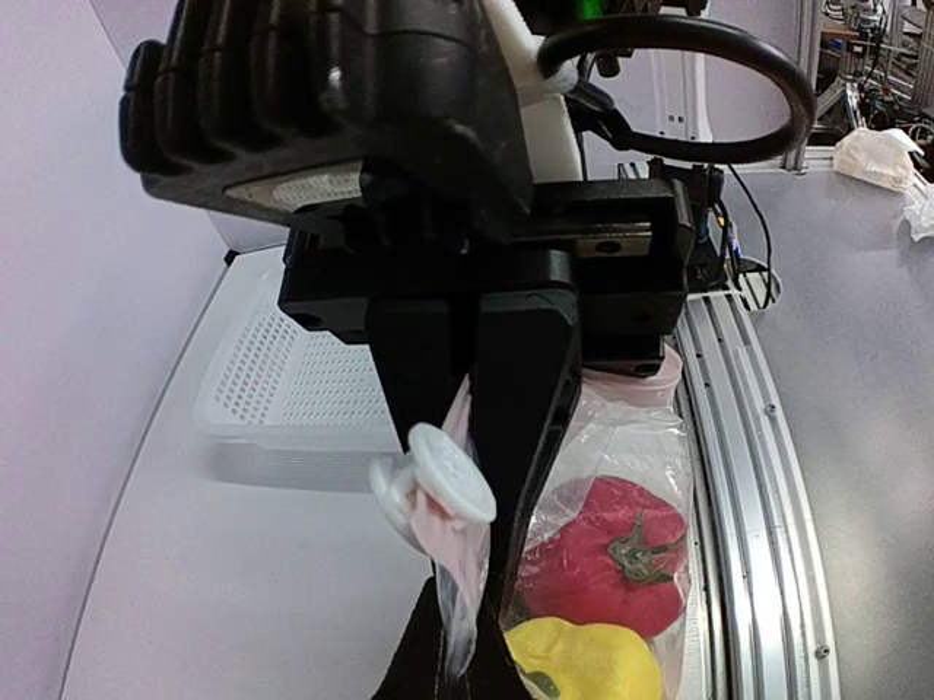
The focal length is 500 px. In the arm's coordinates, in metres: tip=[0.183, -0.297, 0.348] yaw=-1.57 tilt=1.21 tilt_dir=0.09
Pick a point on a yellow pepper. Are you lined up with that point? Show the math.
Yellow pepper: pixel (569, 662)
Going straight down, the gripper lands at: (451, 597)
Gap right in the image ≈ 0.021 m
Gap up in the image ≈ -0.007 m
Image right, in the arm's axes = (cos(yaw), sin(yaw)) = (cos(-1.57), sin(-1.57)) = (0.001, -1.000)
Image up, in the arm's axes = (-sin(yaw), cos(yaw)) = (1.000, 0.001)
Move = gap right × image right + gap up × image up = 0.021 × (0.001, -1.000) + (-0.007) × (1.000, 0.001) = (-0.007, -0.021) m
New position = tip + move = (0.183, -0.297) + (-0.007, -0.021) = (0.176, -0.318) m
Distance to move = √((-0.007)² + (-0.021)²) = 0.022 m
Lined up (within 0.02 m)? 0.022 ≥ 0.02, so no
